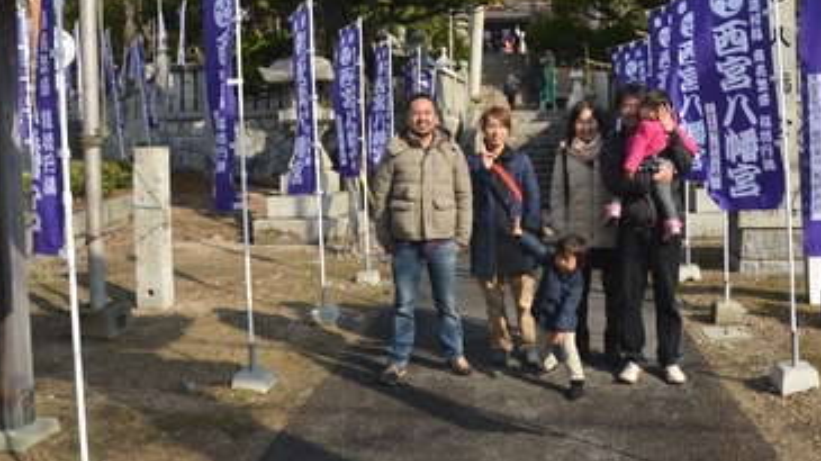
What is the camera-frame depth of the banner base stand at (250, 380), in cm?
534.6
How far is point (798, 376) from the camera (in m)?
5.07
